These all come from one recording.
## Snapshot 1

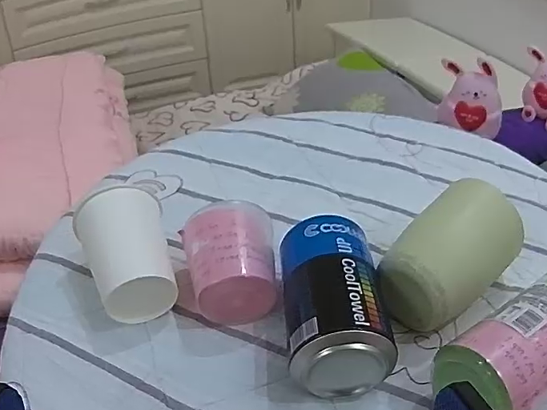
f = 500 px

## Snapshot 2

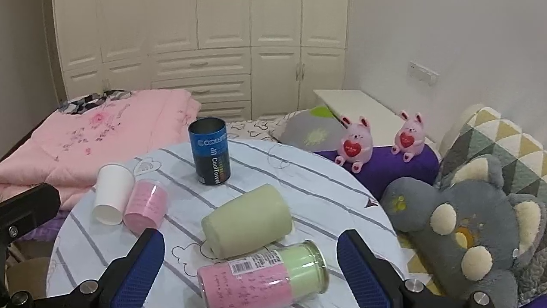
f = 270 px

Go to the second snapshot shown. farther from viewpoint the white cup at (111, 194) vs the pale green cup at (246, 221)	The white cup
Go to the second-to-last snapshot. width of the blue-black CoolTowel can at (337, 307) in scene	2.3 inches
